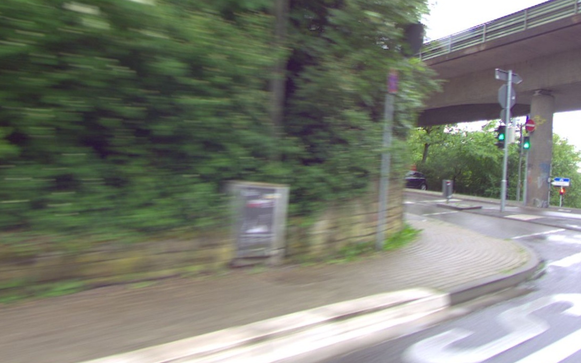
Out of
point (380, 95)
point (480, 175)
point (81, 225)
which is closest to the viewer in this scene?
point (81, 225)

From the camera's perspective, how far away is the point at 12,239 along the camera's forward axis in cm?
478

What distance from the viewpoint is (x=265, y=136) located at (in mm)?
7209

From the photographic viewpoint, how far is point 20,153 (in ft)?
17.9

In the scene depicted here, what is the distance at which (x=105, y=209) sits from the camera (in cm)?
588

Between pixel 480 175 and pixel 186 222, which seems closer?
pixel 186 222

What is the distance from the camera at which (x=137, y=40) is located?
16.4 feet

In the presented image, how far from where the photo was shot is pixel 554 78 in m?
26.3

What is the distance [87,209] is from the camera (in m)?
5.68

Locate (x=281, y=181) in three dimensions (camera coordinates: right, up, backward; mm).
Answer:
(-164, 4, -8238)

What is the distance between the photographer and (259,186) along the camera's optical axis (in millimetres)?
6905

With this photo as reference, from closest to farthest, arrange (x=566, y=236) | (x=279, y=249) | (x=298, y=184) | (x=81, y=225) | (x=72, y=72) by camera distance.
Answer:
(x=72, y=72), (x=81, y=225), (x=279, y=249), (x=298, y=184), (x=566, y=236)

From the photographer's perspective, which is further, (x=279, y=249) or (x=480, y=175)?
(x=480, y=175)

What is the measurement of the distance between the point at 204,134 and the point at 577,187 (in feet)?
202

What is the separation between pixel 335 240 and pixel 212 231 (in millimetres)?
2473

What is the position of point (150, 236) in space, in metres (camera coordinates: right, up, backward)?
(-1.57, -0.59, -5.78)

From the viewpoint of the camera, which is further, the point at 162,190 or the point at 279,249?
the point at 279,249

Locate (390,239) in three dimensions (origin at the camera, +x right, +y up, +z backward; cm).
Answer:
(174, -98, -970)

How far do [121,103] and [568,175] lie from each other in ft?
189

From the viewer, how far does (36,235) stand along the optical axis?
4955 mm

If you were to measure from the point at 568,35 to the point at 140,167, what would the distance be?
2360cm

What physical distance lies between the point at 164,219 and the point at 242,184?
1229 mm

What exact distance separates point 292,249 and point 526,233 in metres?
9.07
